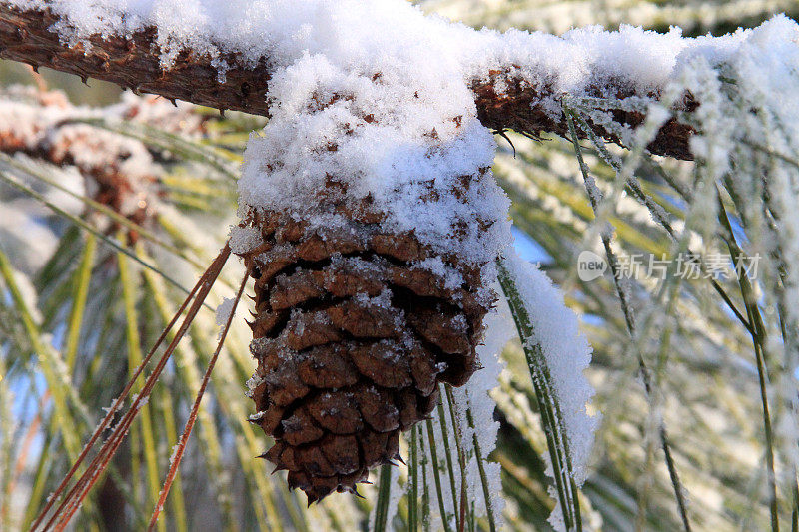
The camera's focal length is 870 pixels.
<question>How wide is the snow-covered pine cone at <355, 338> where the fingers would close on it in m? Roughly is fine.</question>
<answer>roughly 0.06 m</answer>
